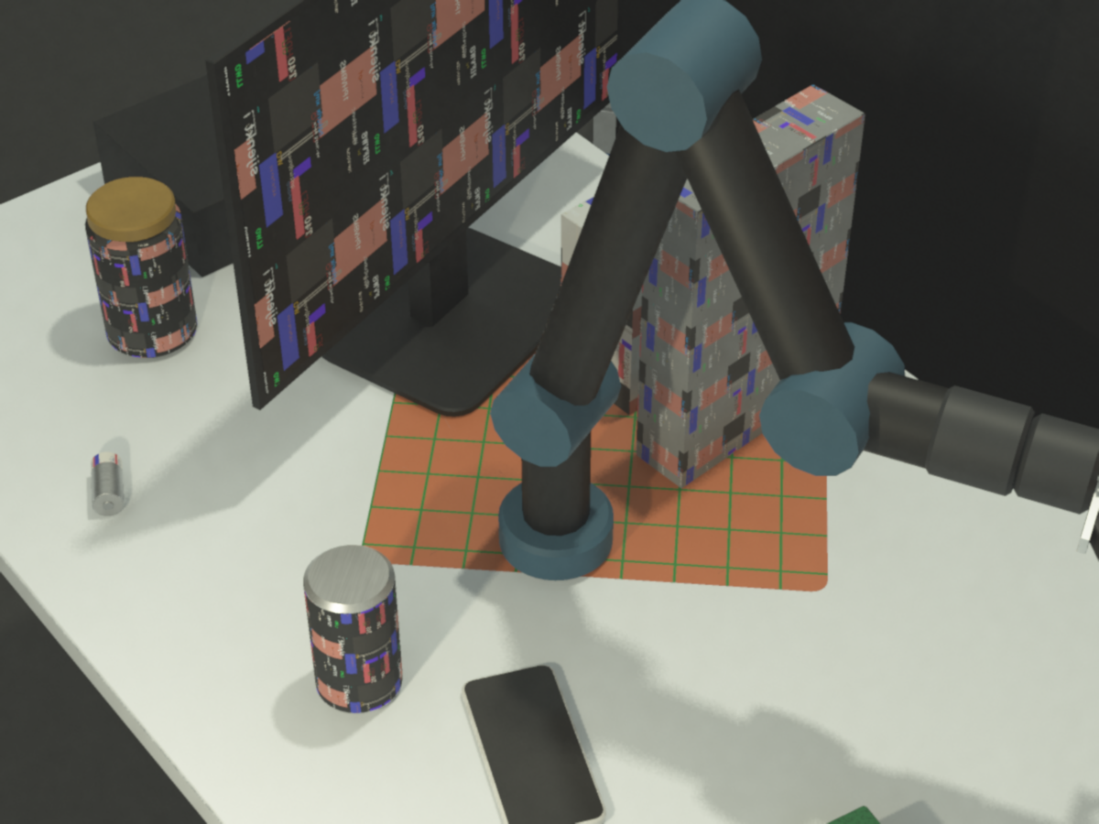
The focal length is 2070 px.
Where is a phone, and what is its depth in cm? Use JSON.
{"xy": [532, 749], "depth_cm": 151.6}
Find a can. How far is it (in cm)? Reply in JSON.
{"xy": [353, 628], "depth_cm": 148.0}
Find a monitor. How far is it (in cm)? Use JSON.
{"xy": [397, 183], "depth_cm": 169.1}
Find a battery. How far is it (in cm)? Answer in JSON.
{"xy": [107, 483], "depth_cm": 169.2}
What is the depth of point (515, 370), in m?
1.824
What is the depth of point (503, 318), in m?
1.866
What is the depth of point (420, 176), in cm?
171.7
